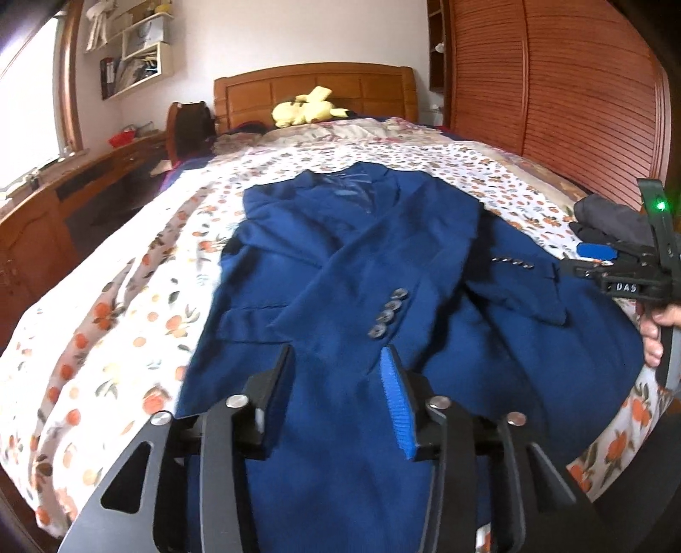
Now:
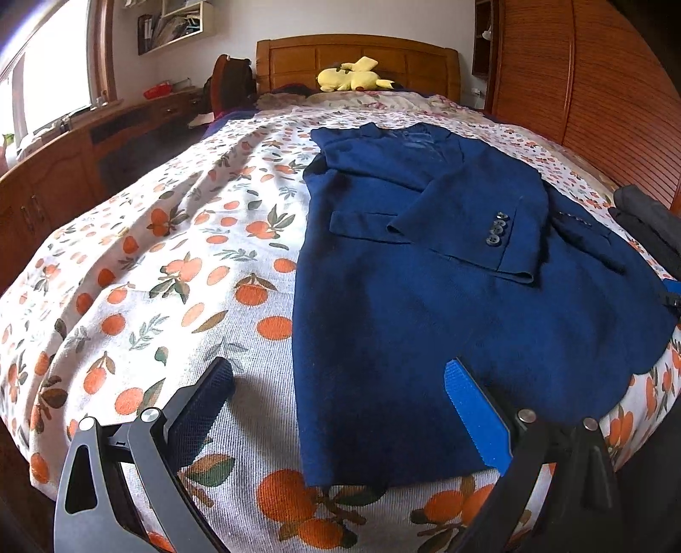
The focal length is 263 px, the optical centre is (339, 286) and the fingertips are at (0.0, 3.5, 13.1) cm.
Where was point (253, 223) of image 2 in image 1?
[172, 318]
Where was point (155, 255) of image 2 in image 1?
[99, 352]
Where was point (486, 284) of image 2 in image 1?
[356, 388]
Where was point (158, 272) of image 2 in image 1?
[100, 373]
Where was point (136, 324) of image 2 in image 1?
[87, 419]
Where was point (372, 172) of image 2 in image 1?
[279, 249]
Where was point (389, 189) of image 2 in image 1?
[290, 269]
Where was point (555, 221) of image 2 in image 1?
[470, 286]
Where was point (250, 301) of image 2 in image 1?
[152, 412]
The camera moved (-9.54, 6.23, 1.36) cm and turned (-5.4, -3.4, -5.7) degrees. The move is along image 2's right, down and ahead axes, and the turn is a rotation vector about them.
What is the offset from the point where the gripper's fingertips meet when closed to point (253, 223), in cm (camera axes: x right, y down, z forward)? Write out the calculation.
Same point in image 1: (172, 318)
Lens distortion: too large to triangulate
Estimated depth ≈ 27.1 cm
Right of the camera ≈ -9.3 cm
Down from the camera ≈ -6.9 cm
Offset = (right, down, depth) − fingertips = (-9.3, -6.9, 27.1) − (0.0, 3.5, 13.1) = (-9.3, -10.4, 14.0) cm
Between the fingers? no
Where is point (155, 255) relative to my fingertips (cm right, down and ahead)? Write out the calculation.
Same point in image 1: (99, 352)
Lens distortion: too large to triangulate
Estimated depth ≈ 21.1 cm
Right of the camera ≈ -18.1 cm
Down from the camera ≈ -3.0 cm
Offset = (right, down, depth) − fingertips = (-18.1, -3.0, 21.1) − (0.0, 3.5, 13.1) = (-18.1, -6.5, 8.0) cm
Between the fingers? no
